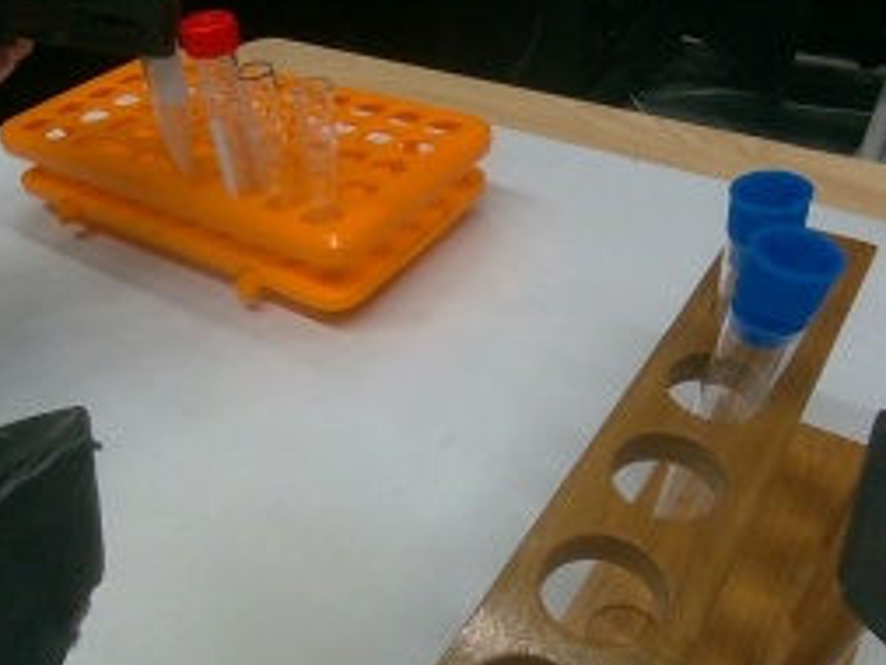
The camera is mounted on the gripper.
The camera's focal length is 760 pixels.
Q1. Estimate the actual length of the blue cap at [793, 264]. (in metres) Roughly is fine. Just the number.
A1. 0.02

Q2. Need depth of the blue cap at [793, 264] from the camera. (in metres) Roughly is fine. Just the number.
A2. 0.14

Q3. Is the blue cap at [793, 264] more than 0.037 metres in width? Return a boolean.
A3. false

